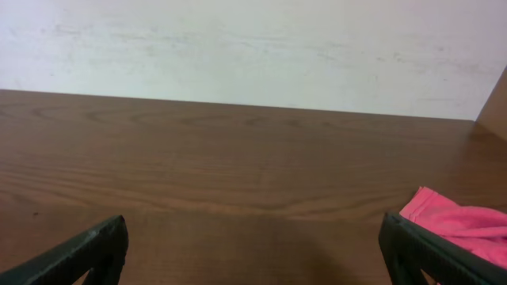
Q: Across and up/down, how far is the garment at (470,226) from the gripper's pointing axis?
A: right by 259 mm / down by 145 mm
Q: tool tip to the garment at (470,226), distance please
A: 339 mm
